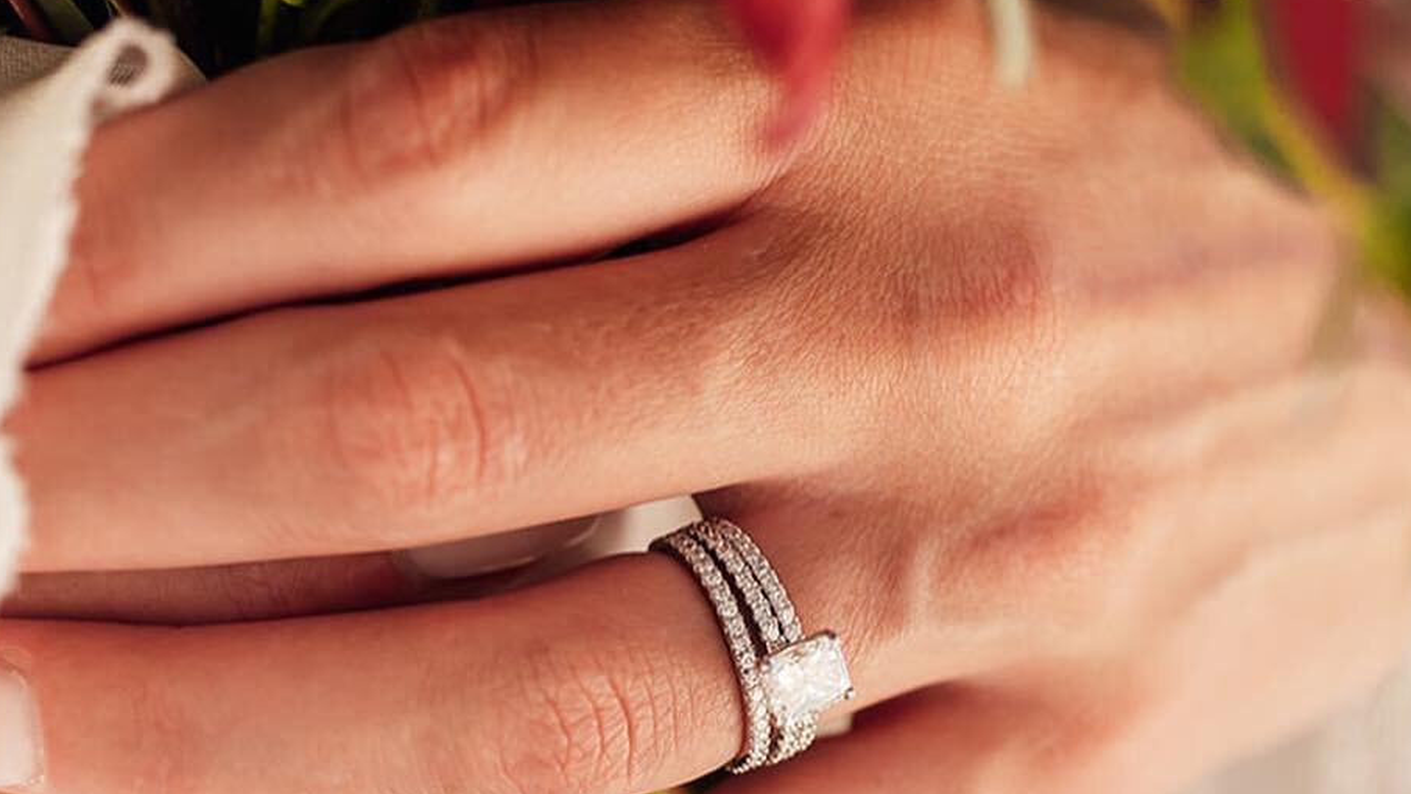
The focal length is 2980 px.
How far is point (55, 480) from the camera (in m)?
0.225
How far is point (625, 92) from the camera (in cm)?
23.2
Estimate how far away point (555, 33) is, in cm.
23.1
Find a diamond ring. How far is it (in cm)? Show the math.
Location: (762, 642)
Opposite edges: (706, 517), (809, 749)
Size in pixels = √((809 − 706)² + (749 − 517)²) = 254 px
Actual size ≈ 2.1 cm
Depth = focal length × actual size ÷ size in pixels = 2980 × 2.1 ÷ 254 = 24.6 cm
